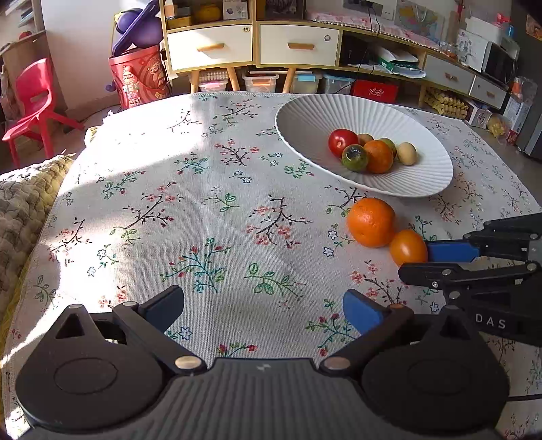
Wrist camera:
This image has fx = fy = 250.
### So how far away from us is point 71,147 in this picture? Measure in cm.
93.8

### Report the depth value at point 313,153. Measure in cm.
24.0

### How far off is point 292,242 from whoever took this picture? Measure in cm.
20.2

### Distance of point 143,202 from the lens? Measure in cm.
22.5

